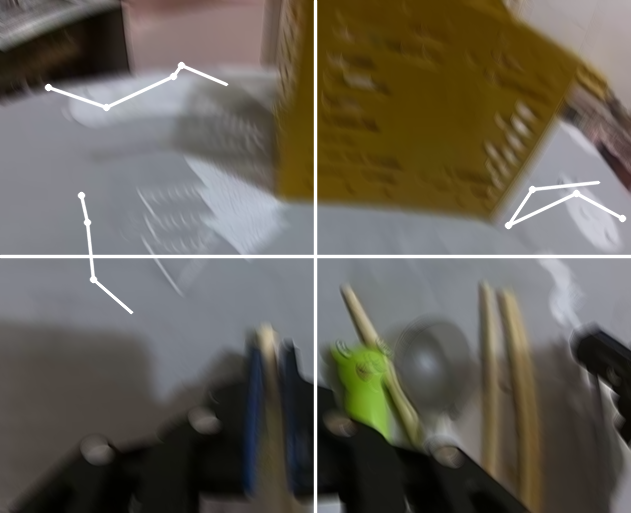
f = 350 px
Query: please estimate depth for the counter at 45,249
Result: About 13.7cm.
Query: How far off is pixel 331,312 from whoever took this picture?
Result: I'd say 15.2cm.
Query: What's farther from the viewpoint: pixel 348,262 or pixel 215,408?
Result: Pixel 348,262 is the farther one.
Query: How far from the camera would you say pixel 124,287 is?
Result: The depth is 13.7cm.
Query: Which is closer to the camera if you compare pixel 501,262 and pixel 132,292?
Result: Looks like pixel 132,292.
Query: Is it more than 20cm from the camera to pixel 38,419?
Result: No.
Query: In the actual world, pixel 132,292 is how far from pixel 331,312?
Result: Roughly 8.8cm in a straight line.
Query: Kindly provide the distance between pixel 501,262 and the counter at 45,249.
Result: ~26.0cm
